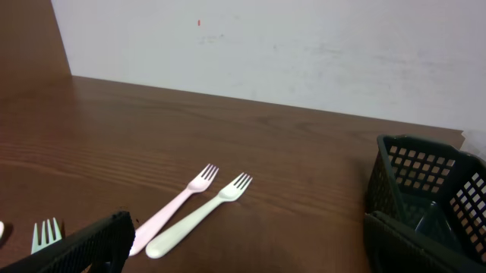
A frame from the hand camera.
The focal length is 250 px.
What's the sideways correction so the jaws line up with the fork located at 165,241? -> Left by 83 mm.
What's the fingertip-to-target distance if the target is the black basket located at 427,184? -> 358 mm.
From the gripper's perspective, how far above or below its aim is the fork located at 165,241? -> Down by 142 mm.
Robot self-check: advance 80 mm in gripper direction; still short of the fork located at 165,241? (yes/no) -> Yes.
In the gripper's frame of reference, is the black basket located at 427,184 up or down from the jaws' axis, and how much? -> Down by 139 mm.
